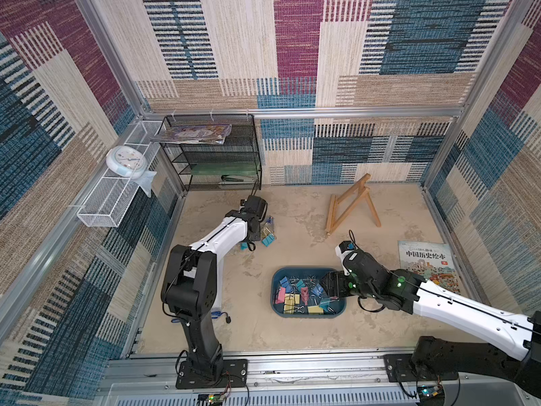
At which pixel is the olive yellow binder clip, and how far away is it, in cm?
(313, 310), 84.9 cm
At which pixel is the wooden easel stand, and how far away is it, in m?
(338, 208), 1.094 m
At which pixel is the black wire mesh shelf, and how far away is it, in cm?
(208, 154), 112.3 cm
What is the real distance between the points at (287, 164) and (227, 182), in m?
0.28
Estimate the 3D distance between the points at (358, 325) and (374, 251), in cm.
28.9
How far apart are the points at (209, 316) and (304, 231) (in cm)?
55.4
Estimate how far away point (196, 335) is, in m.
0.57
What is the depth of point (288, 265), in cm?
96.2
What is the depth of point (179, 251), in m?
0.51
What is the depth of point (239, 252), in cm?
100.9
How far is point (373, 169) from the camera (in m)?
1.21
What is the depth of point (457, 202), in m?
1.05
